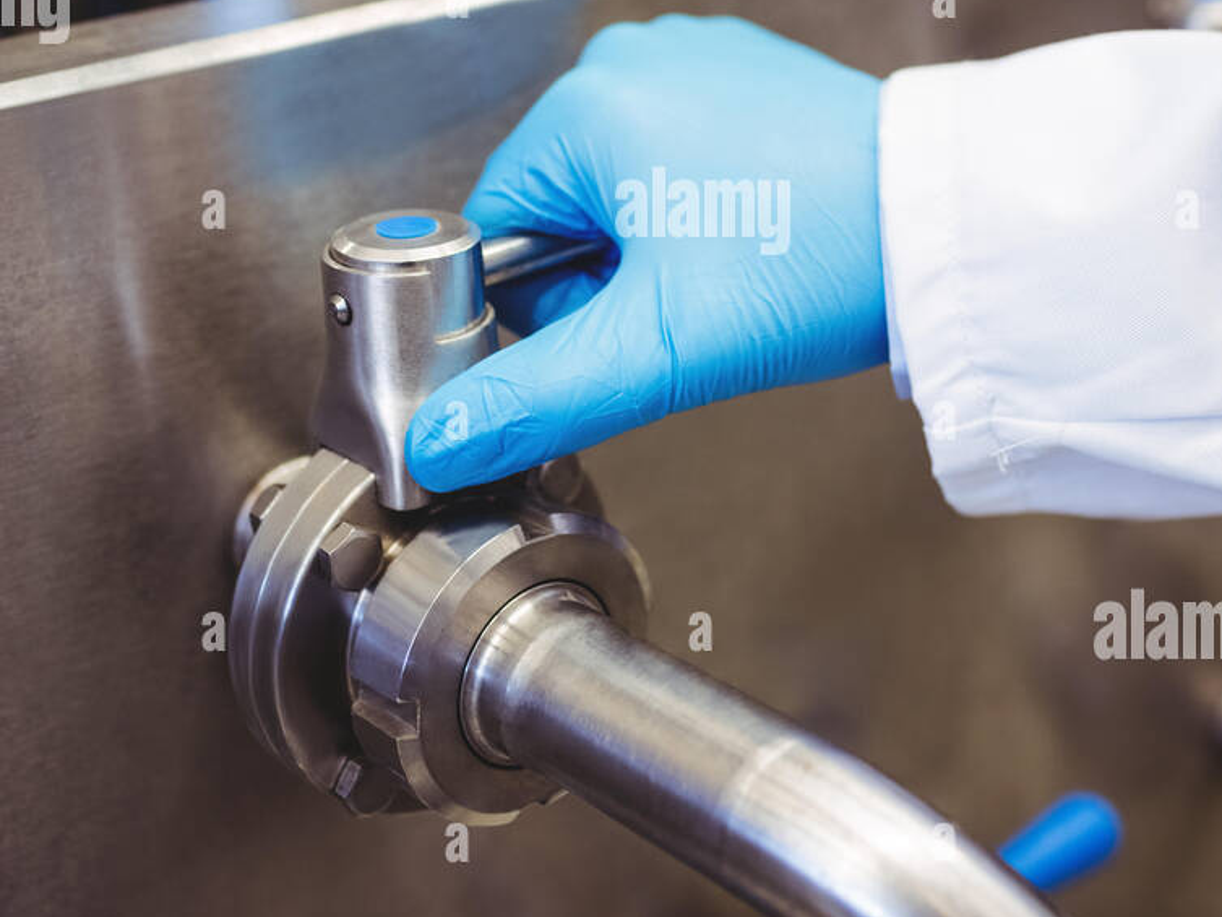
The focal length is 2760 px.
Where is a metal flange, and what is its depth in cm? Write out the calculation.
Location: (403, 624)
Opposite edges: (249, 723), (591, 502)
Size in pixels = sqrt((591 - 249)^2 + (723 - 502)^2) = 407 px
Real size: about 9.7 cm
Depth = focal length * real size / size in pixels = 2760 * 9.7 / 407 = 65.8 cm
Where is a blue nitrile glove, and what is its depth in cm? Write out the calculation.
Location: (672, 245)
Opposite edges: (429, 489), (844, 68)
Size in pixels = sqrt((844 - 429)^2 + (489 - 68)^2) = 591 px
Real size: about 15.4 cm
Depth = focal length * real size / size in pixels = 2760 * 15.4 / 591 = 71.9 cm
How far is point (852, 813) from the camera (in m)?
0.586
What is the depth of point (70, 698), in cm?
69.1
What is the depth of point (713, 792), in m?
0.590
